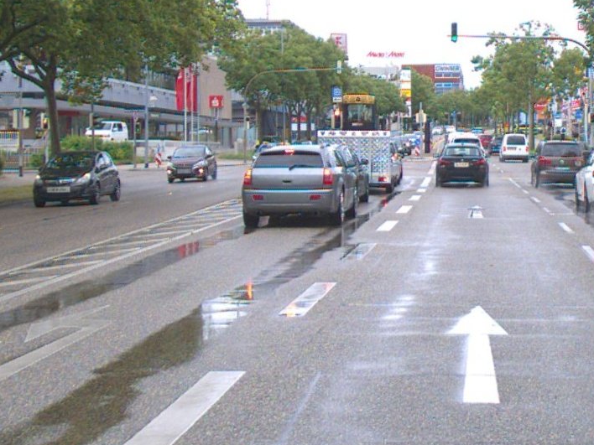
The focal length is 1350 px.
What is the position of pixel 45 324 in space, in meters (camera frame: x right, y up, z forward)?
(-2.12, -0.83, 12.17)

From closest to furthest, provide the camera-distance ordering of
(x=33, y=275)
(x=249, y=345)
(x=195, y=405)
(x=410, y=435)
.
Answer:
(x=410, y=435), (x=195, y=405), (x=249, y=345), (x=33, y=275)

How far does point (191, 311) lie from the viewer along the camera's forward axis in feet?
42.5

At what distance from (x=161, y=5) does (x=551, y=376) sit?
4030 centimetres

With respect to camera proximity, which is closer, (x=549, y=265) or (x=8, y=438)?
(x=8, y=438)

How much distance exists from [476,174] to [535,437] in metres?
39.1

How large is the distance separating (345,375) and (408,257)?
904cm

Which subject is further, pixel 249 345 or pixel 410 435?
pixel 249 345

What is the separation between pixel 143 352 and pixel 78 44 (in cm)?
3865

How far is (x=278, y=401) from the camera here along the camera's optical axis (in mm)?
8276

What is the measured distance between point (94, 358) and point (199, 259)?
28.1 ft

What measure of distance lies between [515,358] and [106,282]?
22.5 feet

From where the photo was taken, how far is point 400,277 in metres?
15.8

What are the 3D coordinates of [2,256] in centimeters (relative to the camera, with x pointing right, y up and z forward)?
(-412, -43, 2014)

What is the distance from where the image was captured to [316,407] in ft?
27.1

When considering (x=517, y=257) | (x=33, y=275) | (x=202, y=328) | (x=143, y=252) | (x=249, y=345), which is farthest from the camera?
(x=143, y=252)

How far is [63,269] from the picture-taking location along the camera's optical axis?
1756 centimetres

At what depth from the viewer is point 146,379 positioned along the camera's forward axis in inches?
366

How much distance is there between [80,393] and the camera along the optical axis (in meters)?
8.68

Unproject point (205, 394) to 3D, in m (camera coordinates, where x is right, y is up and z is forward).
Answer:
(-0.54, -1.00, 8.56)

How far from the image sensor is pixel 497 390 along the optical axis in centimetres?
853

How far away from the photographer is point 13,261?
19190 millimetres

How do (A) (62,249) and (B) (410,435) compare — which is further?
(A) (62,249)
